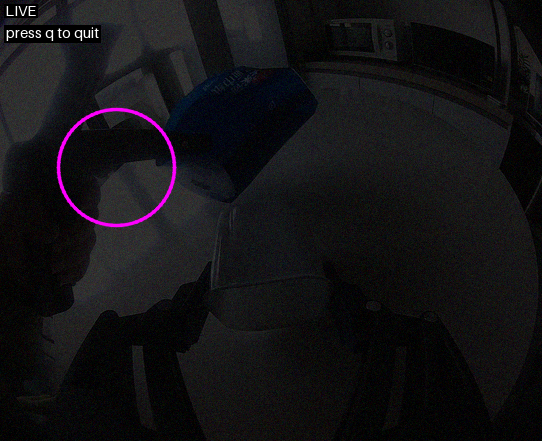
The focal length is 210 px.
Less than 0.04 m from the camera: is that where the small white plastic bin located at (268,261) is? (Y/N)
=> N
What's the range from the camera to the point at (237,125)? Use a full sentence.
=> The photo places the point at (237,125) at a depth of 0.166 m.
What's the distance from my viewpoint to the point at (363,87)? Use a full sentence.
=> In camera coordinates, the point at (363,87) has a depth of 0.823 m.
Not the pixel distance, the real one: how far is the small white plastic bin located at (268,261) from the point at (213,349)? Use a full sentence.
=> The straight-line distance between the small white plastic bin located at (268,261) and the point at (213,349) is 0.088 m.
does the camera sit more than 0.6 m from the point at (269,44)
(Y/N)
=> Y
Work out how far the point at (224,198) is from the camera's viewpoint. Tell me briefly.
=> The camera depth at the point at (224,198) is 0.181 m.
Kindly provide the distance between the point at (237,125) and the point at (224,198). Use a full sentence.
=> The 3D distance between the point at (237,125) and the point at (224,198) comes to 0.066 m.
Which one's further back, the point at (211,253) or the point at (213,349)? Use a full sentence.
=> Between the point at (211,253) and the point at (213,349), the object deeper in the scene is the point at (211,253).
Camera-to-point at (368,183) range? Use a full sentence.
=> The photo places the point at (368,183) at a depth of 0.197 m.
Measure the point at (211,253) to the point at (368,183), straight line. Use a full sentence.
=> The real-world distance between the point at (211,253) and the point at (368,183) is approximately 0.167 m.
